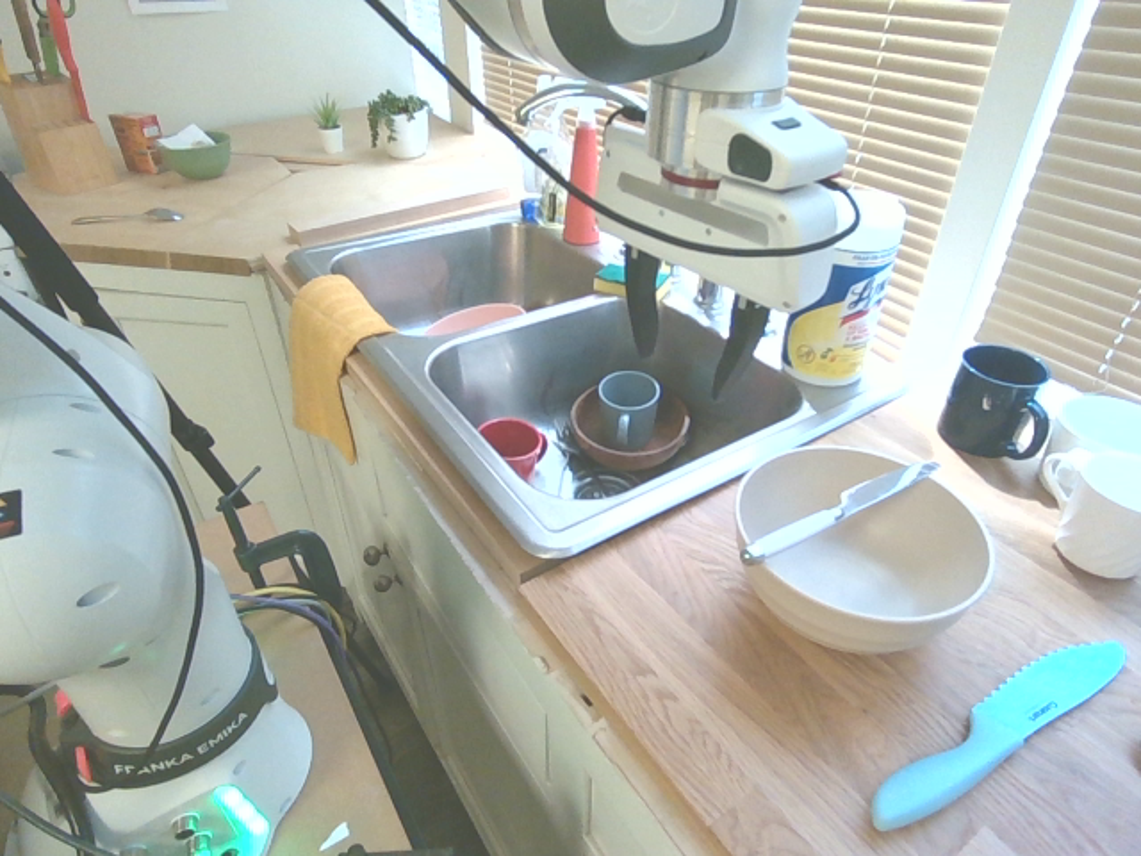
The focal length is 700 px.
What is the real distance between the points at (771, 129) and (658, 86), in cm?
7.5
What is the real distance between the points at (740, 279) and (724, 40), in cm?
14.0
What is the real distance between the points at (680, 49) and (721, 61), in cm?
4.5
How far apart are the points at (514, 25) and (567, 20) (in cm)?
5.4
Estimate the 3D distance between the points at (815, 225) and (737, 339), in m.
0.104
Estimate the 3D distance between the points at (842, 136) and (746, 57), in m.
0.072
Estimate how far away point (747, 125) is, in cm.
39.7
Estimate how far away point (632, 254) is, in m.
0.540
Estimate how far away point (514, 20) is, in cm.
37.3
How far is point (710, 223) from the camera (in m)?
0.459
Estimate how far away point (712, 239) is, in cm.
46.3
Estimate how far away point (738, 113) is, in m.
0.401
